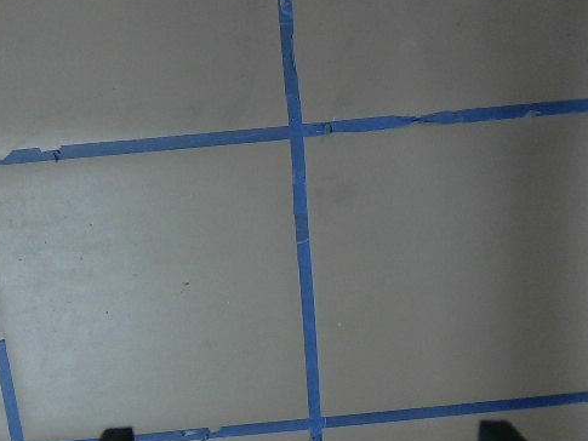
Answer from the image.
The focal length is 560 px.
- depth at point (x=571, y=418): 49cm
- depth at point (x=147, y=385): 45cm
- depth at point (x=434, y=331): 46cm
